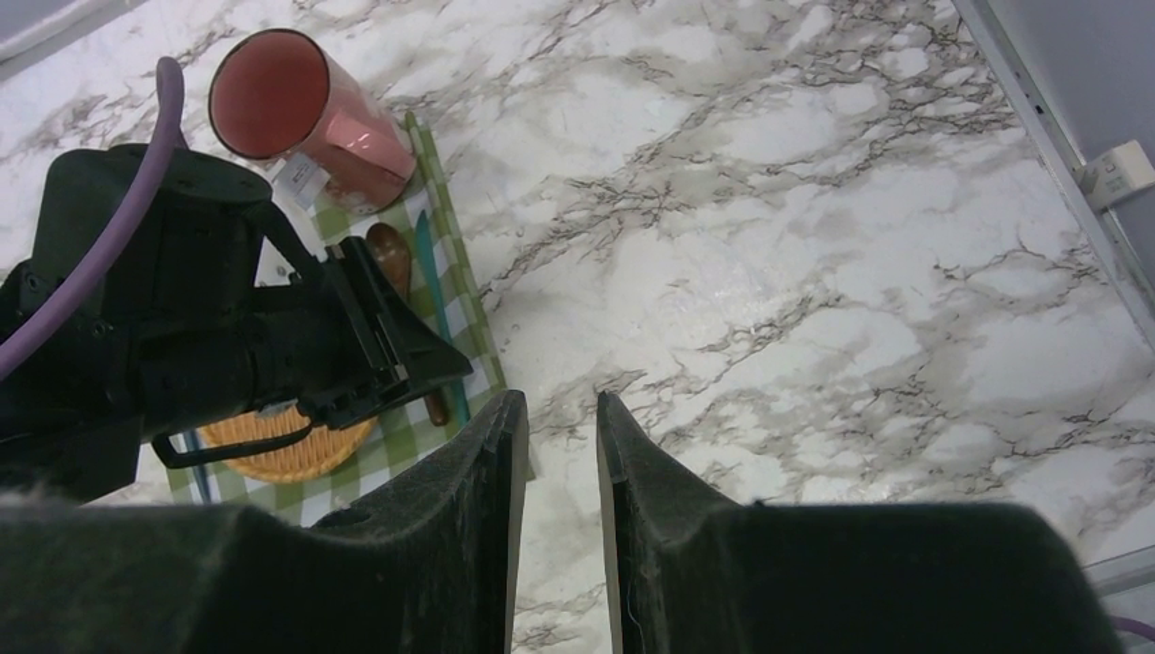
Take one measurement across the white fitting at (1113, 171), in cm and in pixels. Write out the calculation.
Physical span ~ 3.3 cm
Edges: (1103, 152), (1127, 198)
Span in the image = sqrt((1127 - 1103)**2 + (198 - 152)**2) = 52 px
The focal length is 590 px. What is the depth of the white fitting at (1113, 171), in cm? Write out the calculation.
Depth = focal length * physical span / span in the image = 590 * 3.3 / 52 = 37.4 cm
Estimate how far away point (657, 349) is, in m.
0.418
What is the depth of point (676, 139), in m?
0.433
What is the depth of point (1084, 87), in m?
0.380
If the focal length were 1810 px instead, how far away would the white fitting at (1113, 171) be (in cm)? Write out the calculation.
Depth = focal length * physical span / span in the image = 1810 * 3.3 / 52 = 114.9 cm
